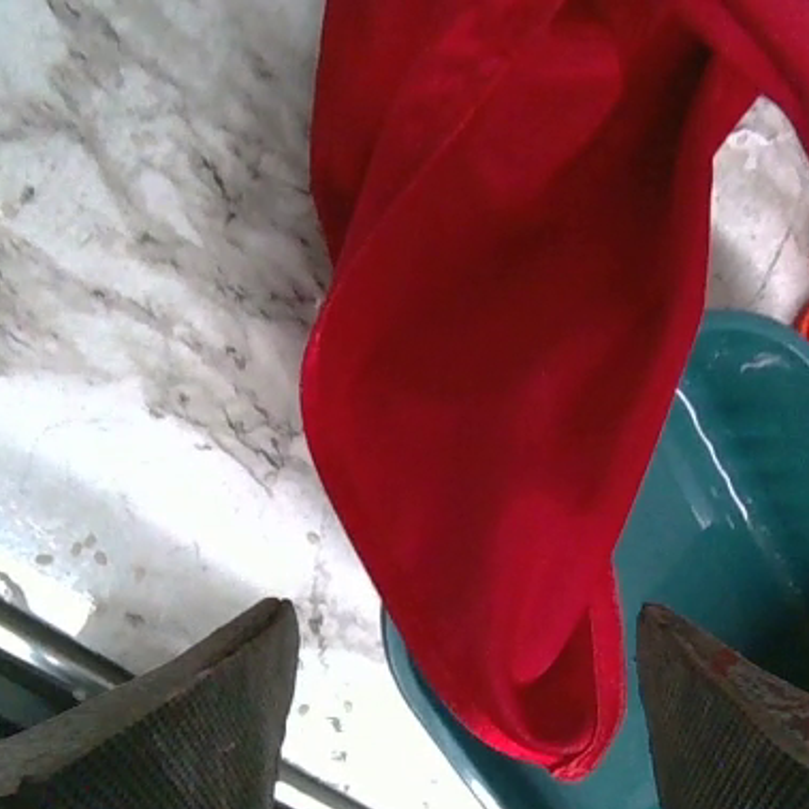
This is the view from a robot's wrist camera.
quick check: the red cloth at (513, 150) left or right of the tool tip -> Easy: right.
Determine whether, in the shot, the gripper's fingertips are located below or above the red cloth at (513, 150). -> The gripper's fingertips appear below the red cloth at (513, 150) in the shot.
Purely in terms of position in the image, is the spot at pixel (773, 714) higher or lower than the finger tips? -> The spot at pixel (773, 714) is lower in the image.
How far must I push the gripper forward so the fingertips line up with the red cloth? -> Roughly 0.176 m ahead of the tips.
